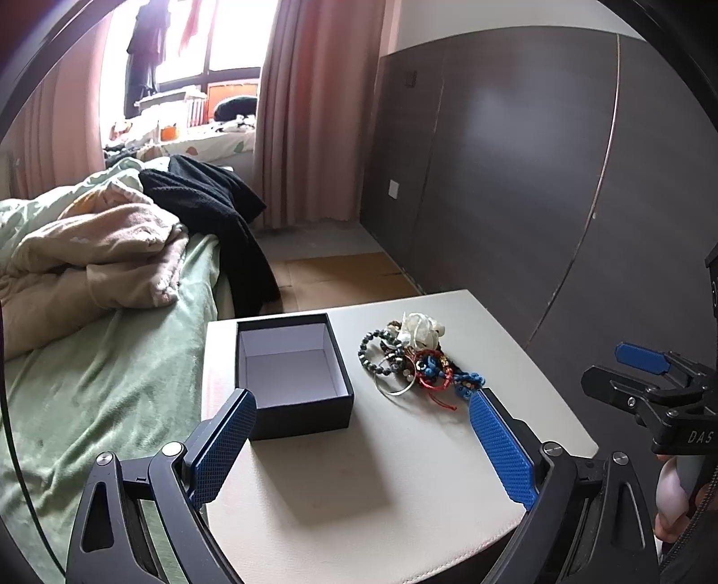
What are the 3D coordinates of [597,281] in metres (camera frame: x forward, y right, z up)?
(0.485, 0.572, 0.075)

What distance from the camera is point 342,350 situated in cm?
35.2

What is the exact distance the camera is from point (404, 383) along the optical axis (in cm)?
32.0

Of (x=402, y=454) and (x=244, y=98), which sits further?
(x=244, y=98)

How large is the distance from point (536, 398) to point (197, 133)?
220.4 centimetres

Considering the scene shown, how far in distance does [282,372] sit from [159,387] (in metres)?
0.160

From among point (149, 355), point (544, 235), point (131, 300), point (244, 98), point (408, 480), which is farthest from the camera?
point (244, 98)

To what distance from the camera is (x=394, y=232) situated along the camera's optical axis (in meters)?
1.431

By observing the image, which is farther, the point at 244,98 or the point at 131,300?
the point at 244,98

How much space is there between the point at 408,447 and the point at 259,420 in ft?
0.485

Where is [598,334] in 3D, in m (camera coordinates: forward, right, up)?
(0.493, 0.587, -0.054)

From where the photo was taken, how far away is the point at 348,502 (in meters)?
0.203

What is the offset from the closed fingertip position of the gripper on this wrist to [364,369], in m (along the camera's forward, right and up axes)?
(0.202, 0.005, -0.034)

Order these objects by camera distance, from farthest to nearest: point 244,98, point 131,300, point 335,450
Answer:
1. point 244,98
2. point 131,300
3. point 335,450

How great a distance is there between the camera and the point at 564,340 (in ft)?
1.967

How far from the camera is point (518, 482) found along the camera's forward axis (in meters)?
0.062

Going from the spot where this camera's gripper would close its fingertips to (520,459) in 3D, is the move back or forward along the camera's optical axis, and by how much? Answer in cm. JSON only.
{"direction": "back", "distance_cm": 6.6}

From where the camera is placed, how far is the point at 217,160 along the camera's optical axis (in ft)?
4.225

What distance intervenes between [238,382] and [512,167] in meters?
0.877

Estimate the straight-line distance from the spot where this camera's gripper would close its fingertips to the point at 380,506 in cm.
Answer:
15.6

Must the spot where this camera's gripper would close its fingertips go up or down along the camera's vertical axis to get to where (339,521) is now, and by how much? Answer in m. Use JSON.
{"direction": "down", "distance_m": 0.144}

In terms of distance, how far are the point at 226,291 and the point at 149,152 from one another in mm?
1290

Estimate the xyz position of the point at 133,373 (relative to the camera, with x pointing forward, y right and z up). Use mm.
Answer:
(260, -292, -78)

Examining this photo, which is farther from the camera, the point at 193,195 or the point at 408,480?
the point at 193,195

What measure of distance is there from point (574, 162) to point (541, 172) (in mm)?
113

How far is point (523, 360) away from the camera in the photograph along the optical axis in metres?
0.357

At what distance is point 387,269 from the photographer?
55.26 inches
